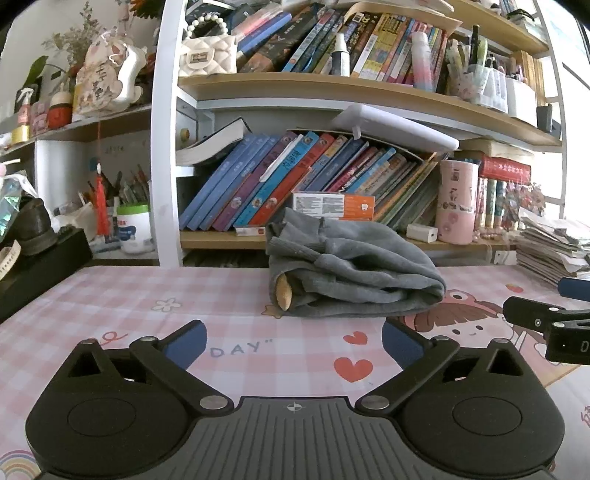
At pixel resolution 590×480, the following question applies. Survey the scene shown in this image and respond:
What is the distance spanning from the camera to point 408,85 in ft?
1.287

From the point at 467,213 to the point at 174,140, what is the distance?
1.751 feet

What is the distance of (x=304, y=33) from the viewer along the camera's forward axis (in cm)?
40.6

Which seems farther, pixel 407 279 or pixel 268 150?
pixel 268 150

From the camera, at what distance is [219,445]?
0.046 meters

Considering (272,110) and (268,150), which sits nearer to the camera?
(268,150)

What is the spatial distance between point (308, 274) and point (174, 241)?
0.267m

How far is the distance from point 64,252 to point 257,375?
445 mm

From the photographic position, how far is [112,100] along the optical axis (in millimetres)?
340

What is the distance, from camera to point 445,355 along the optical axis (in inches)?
2.92

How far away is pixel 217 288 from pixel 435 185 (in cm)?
46.2

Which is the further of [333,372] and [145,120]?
[145,120]

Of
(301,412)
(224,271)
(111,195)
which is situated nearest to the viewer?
(301,412)

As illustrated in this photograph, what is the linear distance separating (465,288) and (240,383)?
0.354 meters

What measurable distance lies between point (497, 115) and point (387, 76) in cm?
24.4

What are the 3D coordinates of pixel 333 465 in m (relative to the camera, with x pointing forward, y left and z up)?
(0.041, -0.007, -0.040)

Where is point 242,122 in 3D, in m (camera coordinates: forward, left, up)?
(0.425, 0.090, 0.227)

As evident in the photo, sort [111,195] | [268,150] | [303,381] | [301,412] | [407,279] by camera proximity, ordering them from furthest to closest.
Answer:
[111,195], [268,150], [407,279], [303,381], [301,412]

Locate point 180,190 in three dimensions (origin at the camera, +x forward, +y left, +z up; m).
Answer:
(0.505, 0.228, 0.129)

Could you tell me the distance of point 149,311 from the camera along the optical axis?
0.958 ft

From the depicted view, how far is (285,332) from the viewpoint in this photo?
27.0 cm

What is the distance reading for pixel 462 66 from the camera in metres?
0.385

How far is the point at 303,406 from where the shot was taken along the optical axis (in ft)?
0.197
